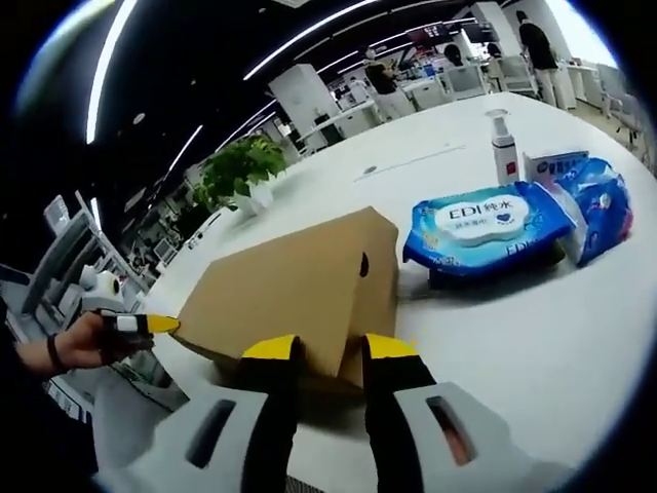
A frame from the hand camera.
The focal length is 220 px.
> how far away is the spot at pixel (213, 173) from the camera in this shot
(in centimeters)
61.1 cm
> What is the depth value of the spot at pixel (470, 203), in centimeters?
20.0 cm
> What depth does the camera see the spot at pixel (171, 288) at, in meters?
0.778 m
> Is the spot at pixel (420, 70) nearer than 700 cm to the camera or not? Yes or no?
Yes
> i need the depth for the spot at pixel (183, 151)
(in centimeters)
447.6 cm
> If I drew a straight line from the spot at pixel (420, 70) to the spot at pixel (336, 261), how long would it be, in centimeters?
554.5 cm
